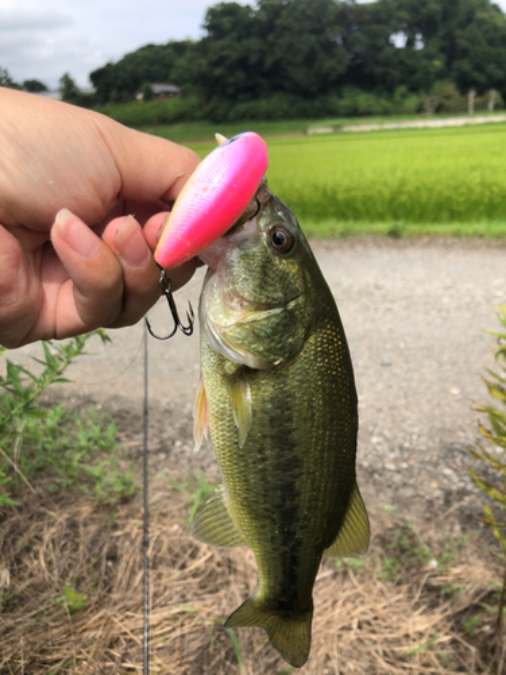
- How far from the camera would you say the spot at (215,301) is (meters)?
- That's 0.245m.
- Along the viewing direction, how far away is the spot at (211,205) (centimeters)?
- That's 19.6cm.
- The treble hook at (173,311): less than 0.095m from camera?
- no
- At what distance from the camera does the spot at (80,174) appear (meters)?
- Its depth is about 0.267m.
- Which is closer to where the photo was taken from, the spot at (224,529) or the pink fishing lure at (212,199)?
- Looks like the pink fishing lure at (212,199).
